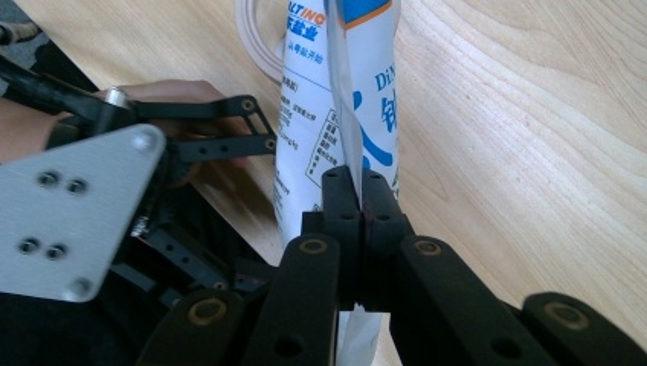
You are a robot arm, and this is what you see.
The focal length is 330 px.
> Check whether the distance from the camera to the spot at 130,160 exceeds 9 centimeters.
yes
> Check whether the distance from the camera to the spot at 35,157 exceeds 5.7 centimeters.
yes
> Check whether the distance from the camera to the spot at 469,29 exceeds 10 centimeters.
yes
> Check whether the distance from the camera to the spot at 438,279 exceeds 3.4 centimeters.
yes
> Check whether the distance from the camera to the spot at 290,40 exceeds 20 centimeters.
no
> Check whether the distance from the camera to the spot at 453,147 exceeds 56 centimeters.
no
